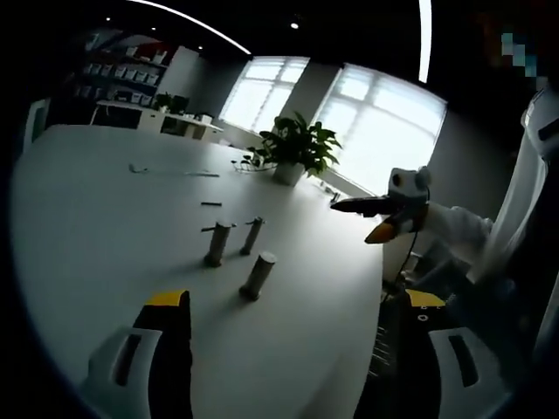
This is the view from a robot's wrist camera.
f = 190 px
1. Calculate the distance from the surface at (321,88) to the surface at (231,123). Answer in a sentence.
As the crow flies, the surface at (321,88) to the surface at (231,123) is 2.16 m.
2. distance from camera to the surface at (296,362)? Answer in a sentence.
The scene depth at the surface at (296,362) is 0.15 m.
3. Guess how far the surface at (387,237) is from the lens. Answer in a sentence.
The camera sees the surface at (387,237) at a depth of 0.24 m.
